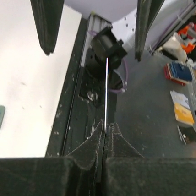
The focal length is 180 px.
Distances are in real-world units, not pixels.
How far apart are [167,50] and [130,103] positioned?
42.7 cm

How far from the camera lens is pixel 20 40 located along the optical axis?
492 millimetres

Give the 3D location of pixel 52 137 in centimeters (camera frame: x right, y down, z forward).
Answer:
(-9.6, 8.7, 39.7)

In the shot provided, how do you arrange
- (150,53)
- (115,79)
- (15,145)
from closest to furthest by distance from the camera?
(15,145) < (115,79) < (150,53)

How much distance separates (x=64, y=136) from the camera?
0.412 metres

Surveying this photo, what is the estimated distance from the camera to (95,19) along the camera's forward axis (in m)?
0.715

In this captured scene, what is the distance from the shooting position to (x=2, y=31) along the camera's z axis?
481mm

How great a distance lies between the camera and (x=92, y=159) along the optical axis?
74 millimetres

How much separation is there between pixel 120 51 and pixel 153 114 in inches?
10.21

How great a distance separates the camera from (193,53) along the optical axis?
276.8cm

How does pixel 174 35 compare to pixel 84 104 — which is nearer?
pixel 84 104

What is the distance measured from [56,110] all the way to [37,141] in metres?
0.086

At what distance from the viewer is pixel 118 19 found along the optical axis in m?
0.722

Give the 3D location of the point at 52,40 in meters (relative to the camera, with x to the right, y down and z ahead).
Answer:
(-0.034, -0.044, 0.142)

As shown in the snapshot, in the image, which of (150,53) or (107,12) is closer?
(107,12)

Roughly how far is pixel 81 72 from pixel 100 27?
10.66 inches

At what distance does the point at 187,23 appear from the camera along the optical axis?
2.484 ft

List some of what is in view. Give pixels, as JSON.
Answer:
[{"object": "card", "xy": [107, 83]}]
